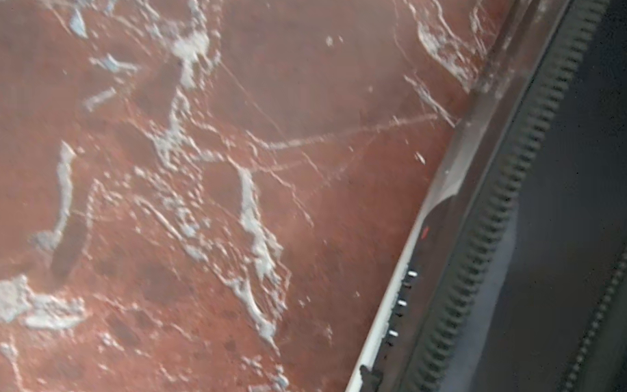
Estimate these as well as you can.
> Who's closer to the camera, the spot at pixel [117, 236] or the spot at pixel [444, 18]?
spot at pixel [117, 236]
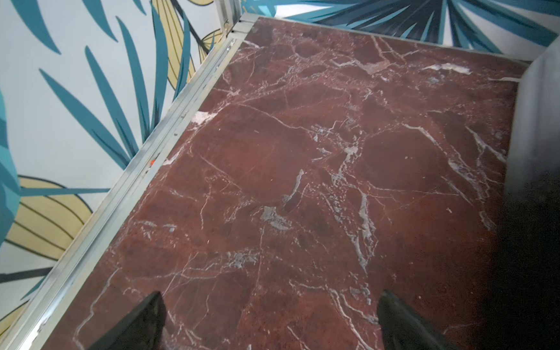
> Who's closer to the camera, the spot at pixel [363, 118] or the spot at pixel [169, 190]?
spot at pixel [169, 190]
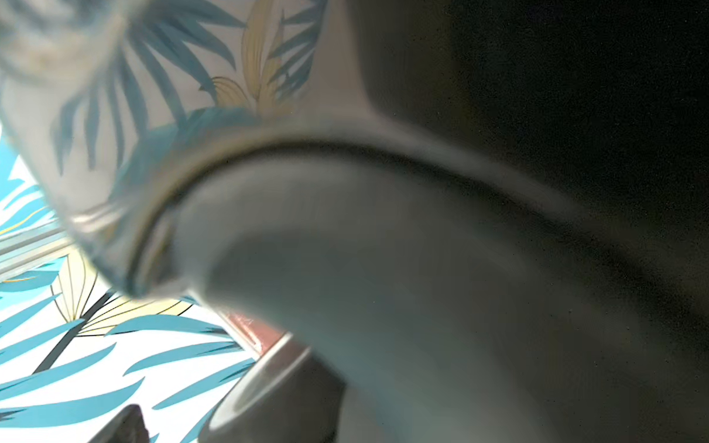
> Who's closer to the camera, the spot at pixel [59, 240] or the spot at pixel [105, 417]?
spot at pixel [105, 417]
